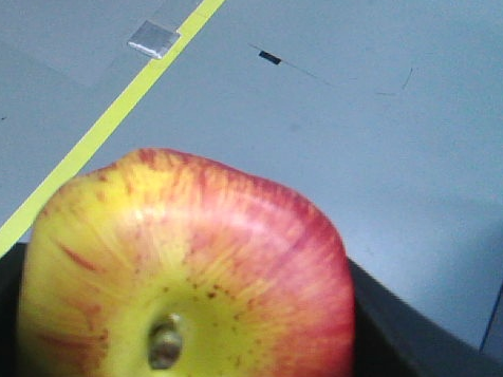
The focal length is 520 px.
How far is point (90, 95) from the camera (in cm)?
141.5
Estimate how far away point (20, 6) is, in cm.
159.5
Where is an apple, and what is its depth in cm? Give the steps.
Location: (187, 287)
Opposite edges: (21, 285), (352, 285)
Span in the image = 352 - 21 = 331 px
Real span ≈ 6.0 cm
Depth = focal length × real span / span in the image = 520 × 6.0 / 331 = 9.4 cm
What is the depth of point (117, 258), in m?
0.092
